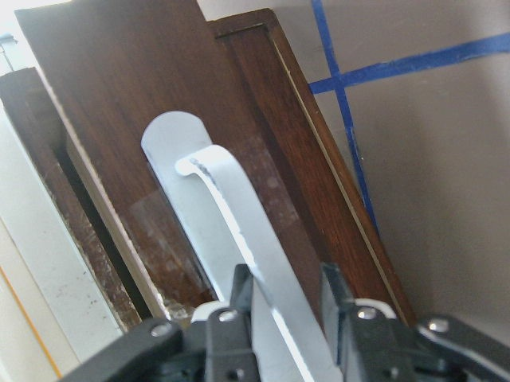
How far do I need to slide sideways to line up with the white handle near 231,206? Left by 22 millimeters.
